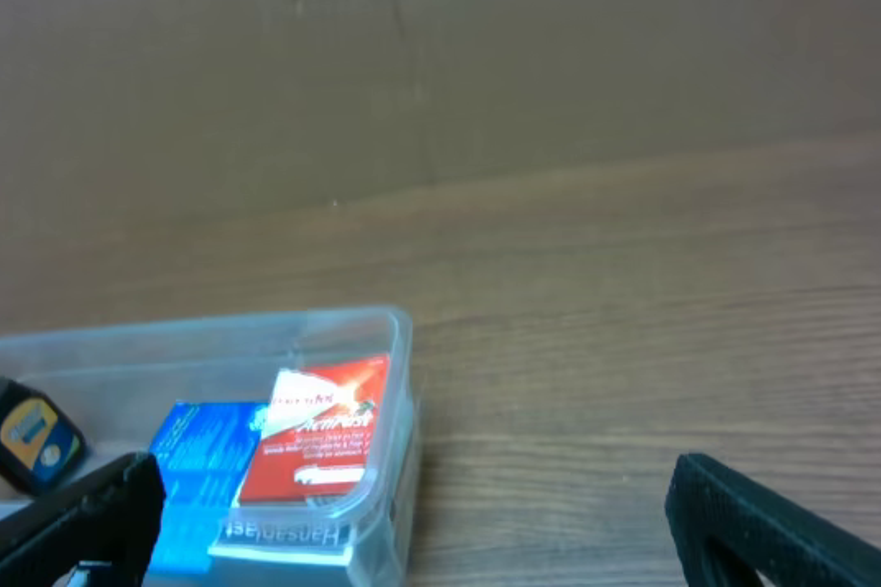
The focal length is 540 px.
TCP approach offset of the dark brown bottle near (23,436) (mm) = 209
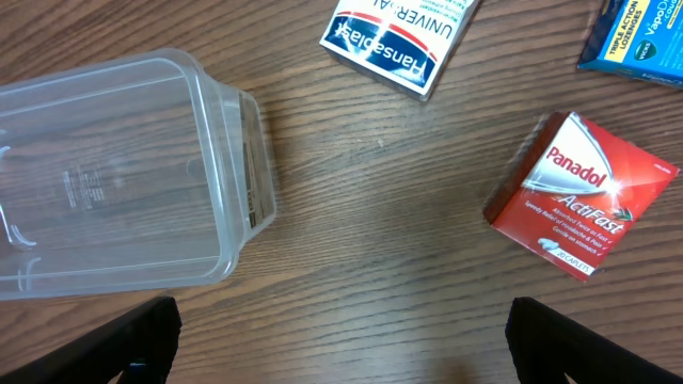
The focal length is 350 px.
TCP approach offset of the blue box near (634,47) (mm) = 145
